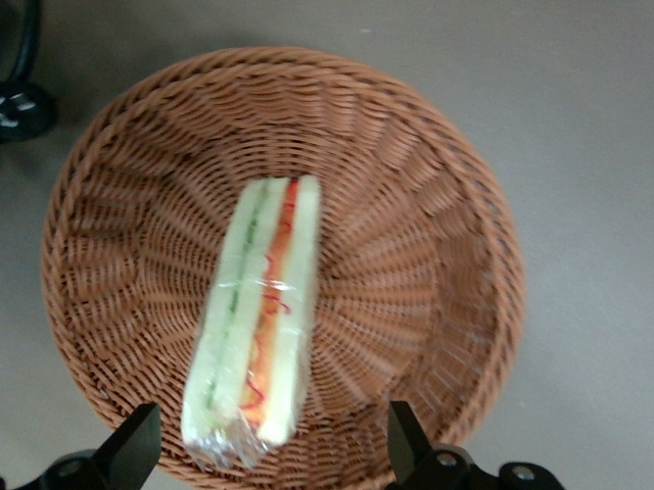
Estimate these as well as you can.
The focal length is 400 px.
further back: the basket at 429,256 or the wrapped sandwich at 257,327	the basket
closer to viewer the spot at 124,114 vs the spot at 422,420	the spot at 124,114
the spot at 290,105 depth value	0.232 m
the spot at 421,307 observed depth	0.270 m
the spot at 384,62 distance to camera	0.250 m
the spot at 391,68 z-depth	0.251 m
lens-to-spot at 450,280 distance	0.258 m
